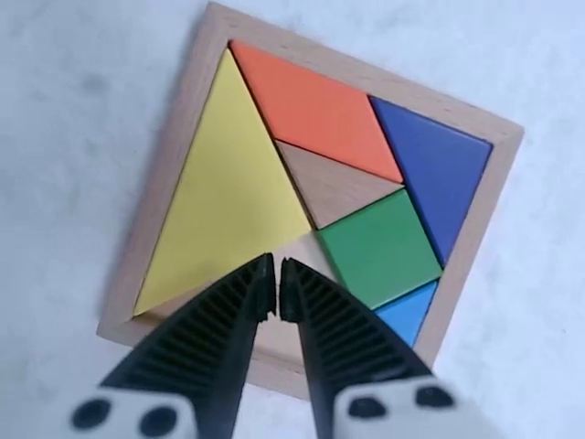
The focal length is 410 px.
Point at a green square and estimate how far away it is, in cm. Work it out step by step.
Pixel: (379, 248)
Endpoints: (336, 274), (423, 232)
Size in pixels = √((423 − 336)² + (274 − 232)²) = 97 px
Physical size ≈ 3.6 cm
Depth = focal length × physical size ÷ size in pixels = 410 × 3.6 ÷ 97 = 15.2 cm
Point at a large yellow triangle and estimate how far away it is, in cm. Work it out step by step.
Pixel: (229, 202)
Endpoints: (178, 181), (310, 227)
Size in pixels = √((310 − 178)² + (227 − 181)²) = 140 px
Physical size ≈ 5.1 cm
Depth = focal length × physical size ÷ size in pixels = 410 × 5.1 ÷ 140 = 14.9 cm
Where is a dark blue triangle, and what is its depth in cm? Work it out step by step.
Pixel: (439, 168)
Endpoints: (405, 183), (491, 147)
Size in pixels = √((491 − 405)² + (183 − 147)²) = 93 px
Physical size ≈ 3.6 cm
Depth = focal length × physical size ÷ size in pixels = 410 × 3.6 ÷ 93 = 15.9 cm
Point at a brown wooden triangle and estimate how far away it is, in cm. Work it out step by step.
Pixel: (343, 187)
Endpoints: (318, 224), (340, 163)
Size in pixels = √((340 − 318)² + (224 − 163)²) = 65 px
Physical size ≈ 2.4 cm
Depth = focal length × physical size ÷ size in pixels = 410 × 2.4 ÷ 65 = 15.1 cm
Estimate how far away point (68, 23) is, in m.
0.152
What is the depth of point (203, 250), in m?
0.153
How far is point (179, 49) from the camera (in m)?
0.153
